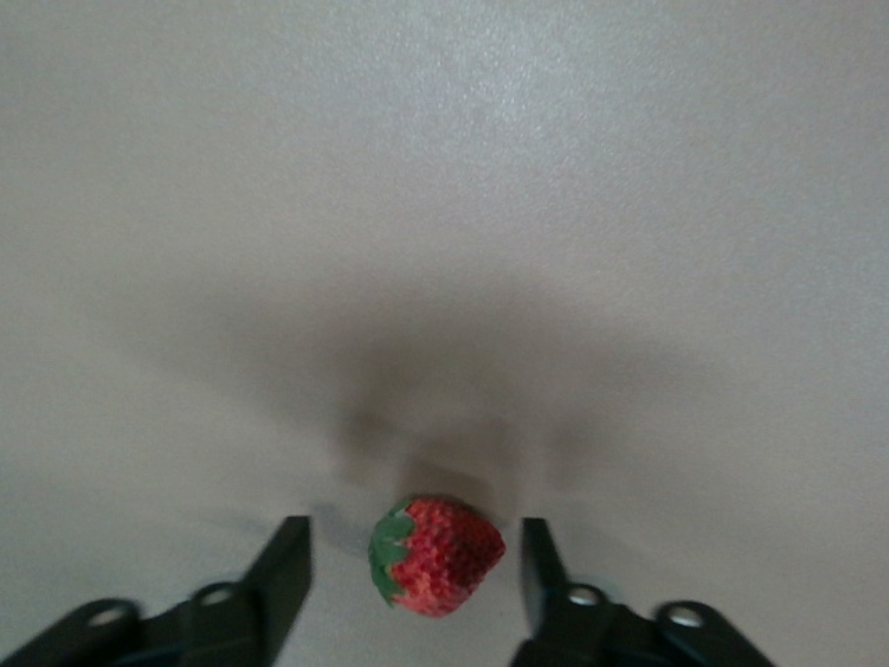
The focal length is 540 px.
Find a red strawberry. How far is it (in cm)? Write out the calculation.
Position in the image: (434, 549)
Opposite edges: (389, 602), (467, 506)
Apparent span = √((467 - 389)² + (602 - 506)²) = 124 px
Physical span ≈ 3.4 cm
Depth = focal length · physical span / apparent span = 540 · 3.4 / 124 = 14.8 cm
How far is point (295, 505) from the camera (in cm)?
16.5
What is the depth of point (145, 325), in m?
0.154
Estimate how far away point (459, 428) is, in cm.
15.7
